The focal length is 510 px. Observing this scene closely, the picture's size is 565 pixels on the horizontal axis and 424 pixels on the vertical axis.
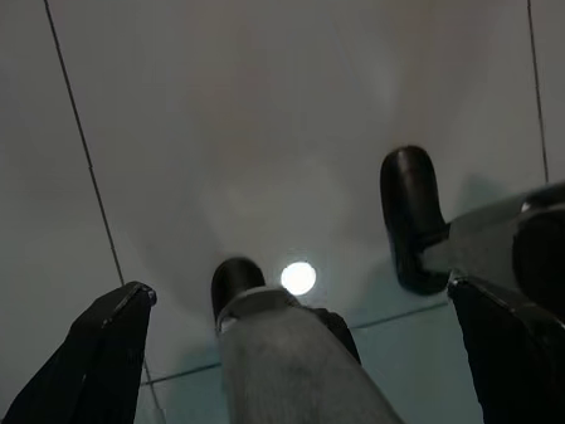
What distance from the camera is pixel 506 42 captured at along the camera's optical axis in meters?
0.64

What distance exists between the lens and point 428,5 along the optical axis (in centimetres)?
61.5

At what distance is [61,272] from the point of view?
0.57 meters

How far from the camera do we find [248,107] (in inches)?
23.21

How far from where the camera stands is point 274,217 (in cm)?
60.8

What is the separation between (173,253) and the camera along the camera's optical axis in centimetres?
59.3

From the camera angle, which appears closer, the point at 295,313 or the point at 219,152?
the point at 295,313

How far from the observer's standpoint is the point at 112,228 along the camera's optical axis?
0.58 m

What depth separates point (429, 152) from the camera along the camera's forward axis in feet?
2.08

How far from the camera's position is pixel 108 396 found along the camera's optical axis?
8.3 centimetres

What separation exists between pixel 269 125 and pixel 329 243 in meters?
0.16

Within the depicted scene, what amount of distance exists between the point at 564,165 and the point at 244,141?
0.39 meters

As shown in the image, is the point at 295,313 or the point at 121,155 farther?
the point at 121,155

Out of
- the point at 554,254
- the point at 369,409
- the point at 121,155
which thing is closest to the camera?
the point at 369,409

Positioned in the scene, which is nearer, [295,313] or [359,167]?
[295,313]

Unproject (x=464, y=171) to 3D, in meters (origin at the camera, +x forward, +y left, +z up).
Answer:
(0.646, -0.223, 0.049)

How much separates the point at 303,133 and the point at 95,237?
0.27 metres

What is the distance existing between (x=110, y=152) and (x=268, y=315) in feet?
1.11

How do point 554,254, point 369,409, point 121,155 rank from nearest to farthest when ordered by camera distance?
point 369,409, point 554,254, point 121,155

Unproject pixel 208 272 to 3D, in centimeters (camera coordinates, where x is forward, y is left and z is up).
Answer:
(60.1, 8.8, -7.2)

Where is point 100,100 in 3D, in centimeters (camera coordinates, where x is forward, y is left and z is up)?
(56.3, 20.3, 12.5)

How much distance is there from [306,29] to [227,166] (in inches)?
7.06

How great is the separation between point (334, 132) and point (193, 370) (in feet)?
1.09
